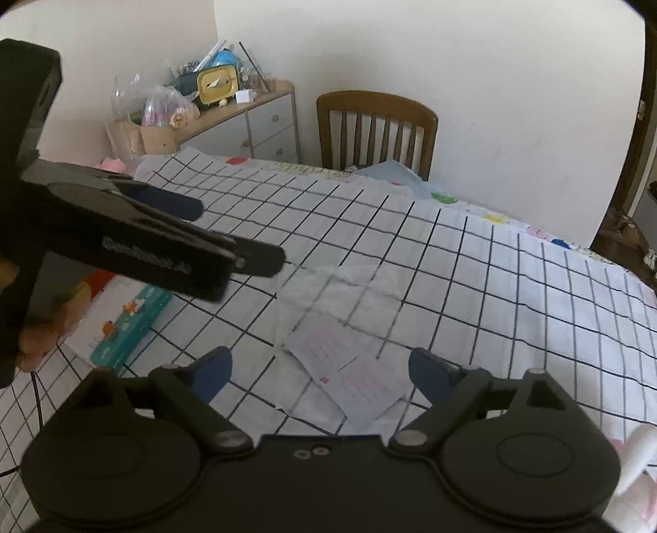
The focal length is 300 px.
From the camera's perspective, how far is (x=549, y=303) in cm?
26.6

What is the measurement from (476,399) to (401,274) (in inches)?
9.69

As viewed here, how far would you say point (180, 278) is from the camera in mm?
102

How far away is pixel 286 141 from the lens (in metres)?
1.09

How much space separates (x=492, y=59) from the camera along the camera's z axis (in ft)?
2.16

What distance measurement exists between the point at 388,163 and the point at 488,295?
76.1cm

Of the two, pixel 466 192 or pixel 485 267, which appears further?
pixel 466 192

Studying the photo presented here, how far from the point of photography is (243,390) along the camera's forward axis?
227mm

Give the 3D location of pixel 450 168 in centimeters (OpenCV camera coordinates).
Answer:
(46.6, -40.1, 98.8)

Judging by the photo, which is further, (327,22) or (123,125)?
(327,22)

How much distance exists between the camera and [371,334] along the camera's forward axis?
260 mm

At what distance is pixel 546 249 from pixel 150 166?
2.485 feet

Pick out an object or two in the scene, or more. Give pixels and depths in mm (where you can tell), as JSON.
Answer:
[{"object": "teal pencil case", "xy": [132, 324], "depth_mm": 251}, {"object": "thin translucent plastic bag", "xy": [329, 312], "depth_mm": 279}, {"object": "checked tablecloth", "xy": [493, 287], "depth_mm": 287}, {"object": "white plush toy", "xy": [637, 463]}, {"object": "cluttered dresser", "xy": [230, 119], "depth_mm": 787}, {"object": "wooden chair", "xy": [377, 102], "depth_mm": 860}]

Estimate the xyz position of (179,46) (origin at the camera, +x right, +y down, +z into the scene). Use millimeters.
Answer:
(-532, -873, 808)

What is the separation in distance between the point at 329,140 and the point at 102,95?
830mm

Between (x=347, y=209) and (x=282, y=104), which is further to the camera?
(x=282, y=104)

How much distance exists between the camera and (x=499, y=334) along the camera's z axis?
0.25 m

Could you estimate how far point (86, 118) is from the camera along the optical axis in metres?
0.62
